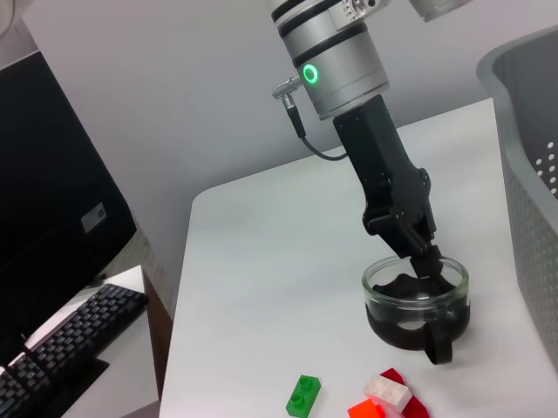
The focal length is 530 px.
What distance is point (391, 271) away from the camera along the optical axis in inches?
16.00

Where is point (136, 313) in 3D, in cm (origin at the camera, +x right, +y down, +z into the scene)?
(-25.3, 17.3, 91.0)

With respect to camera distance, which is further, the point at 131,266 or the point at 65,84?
the point at 131,266

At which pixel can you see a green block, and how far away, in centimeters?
[302,396], 40.4 centimeters

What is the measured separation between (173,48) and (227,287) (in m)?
0.330

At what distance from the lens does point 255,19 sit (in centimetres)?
68.0

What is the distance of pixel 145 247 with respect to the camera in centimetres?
224.1

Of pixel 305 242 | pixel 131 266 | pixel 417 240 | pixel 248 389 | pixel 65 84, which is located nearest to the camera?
pixel 417 240

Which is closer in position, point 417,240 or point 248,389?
point 417,240

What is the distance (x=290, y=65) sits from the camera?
0.718 metres

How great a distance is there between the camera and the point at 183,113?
0.737 m

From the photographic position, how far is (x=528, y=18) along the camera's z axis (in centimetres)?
70.4

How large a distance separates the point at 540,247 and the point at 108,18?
0.575 m

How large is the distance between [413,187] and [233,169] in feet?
1.463

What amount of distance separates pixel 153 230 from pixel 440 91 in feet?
1.580

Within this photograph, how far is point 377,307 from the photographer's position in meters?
0.377

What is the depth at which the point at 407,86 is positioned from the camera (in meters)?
0.752

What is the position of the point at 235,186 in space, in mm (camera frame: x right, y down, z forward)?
(-69, -36, 752)
